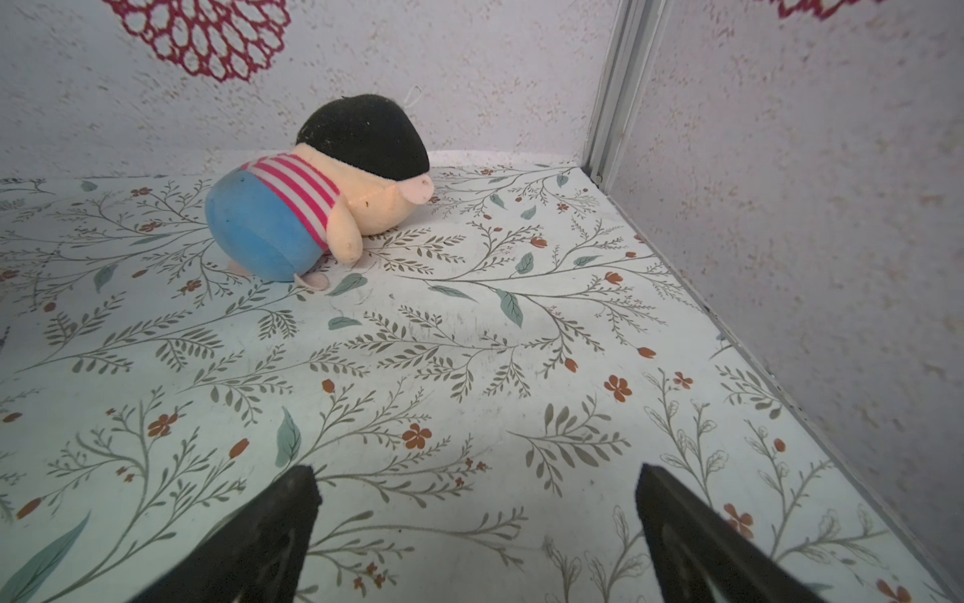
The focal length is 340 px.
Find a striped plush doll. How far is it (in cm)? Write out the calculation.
Pixel: (299, 204)
Edges: (232, 262), (416, 131)
Size in the image = √((416 - 232)² + (262 - 131)²) = 226 px
Actual size ≈ 16.7 cm
Depth = focal length · actual size / size in the image = 340 · 16.7 / 226 = 25.1 cm
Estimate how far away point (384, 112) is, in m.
0.266
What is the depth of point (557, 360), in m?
0.227
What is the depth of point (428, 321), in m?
0.245
